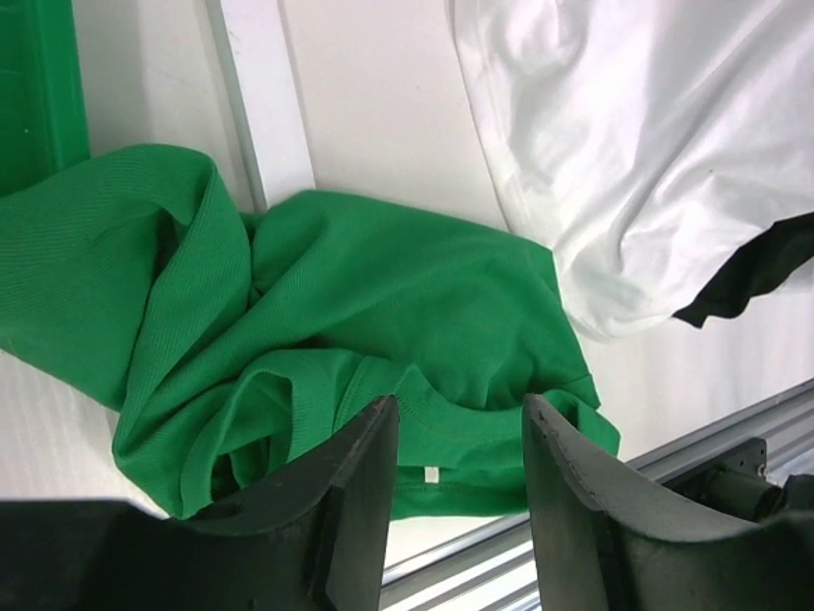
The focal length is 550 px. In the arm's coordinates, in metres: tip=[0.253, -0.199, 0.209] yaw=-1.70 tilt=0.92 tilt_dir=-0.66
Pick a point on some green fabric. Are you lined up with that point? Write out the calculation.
Green fabric: pixel (234, 332)
Where the gripper would land if lowered straight down: (302, 349)
Gap right in the image ~ -0.028 m
Gap up in the image ~ 0.009 m
Image right, in the arm's axes = (cos(yaw), sin(yaw)) = (cos(-1.70), sin(-1.70)) = (-0.129, -0.992)
Image up, in the arm's axes = (-sin(yaw), cos(yaw)) = (0.992, -0.129)
Move = gap right * image right + gap up * image up = -0.028 * (-0.129, -0.992) + 0.009 * (0.992, -0.129) = (0.013, 0.027) m
New position = tip + move = (0.253, -0.199) + (0.013, 0.027) = (0.266, -0.172) m
Distance to move = sqrt(0.013**2 + 0.027**2) = 0.030 m
Lined up (within 0.02 m)? 0.030 >= 0.02, so no
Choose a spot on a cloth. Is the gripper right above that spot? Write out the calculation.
Cloth: pixel (653, 129)
Where the gripper would land if lowered straight down: (302, 349)
Gap right in the image ~ 0.244 m
Gap up in the image ~ 0.136 m
Image right, in the arm's axes = (cos(yaw), sin(yaw)) = (cos(-1.70), sin(-1.70)) = (-0.129, -0.992)
Image up, in the arm's axes = (-sin(yaw), cos(yaw)) = (0.992, -0.129)
Move = gap right * image right + gap up * image up = 0.244 * (-0.129, -0.992) + 0.136 * (0.992, -0.129) = (0.103, -0.260) m
New position = tip + move = (0.253, -0.199) + (0.103, -0.260) = (0.356, -0.459) m
Distance to move = sqrt(0.103**2 + (-0.260)**2) = 0.280 m
Lined up (within 0.02 m)? 0.280 >= 0.02, so no
